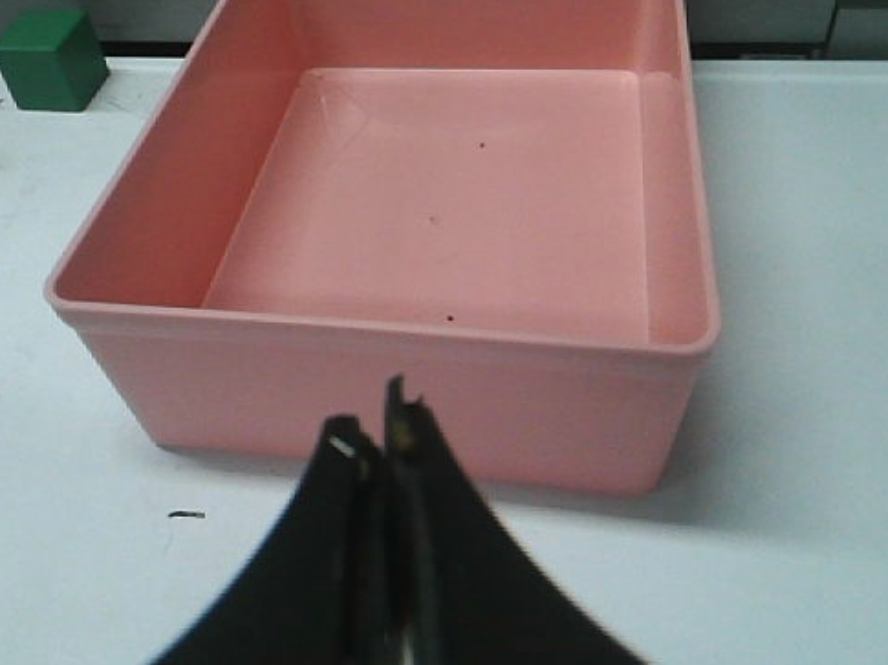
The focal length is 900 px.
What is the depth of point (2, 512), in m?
0.390
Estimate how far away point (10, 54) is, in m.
0.586
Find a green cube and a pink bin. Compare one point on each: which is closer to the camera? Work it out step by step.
Green cube: pixel (50, 59), depth ≈ 58.2 cm
Pink bin: pixel (416, 160), depth ≈ 52.6 cm
Depths: 52.6 < 58.2
Answer: pink bin
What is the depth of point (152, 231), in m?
0.411
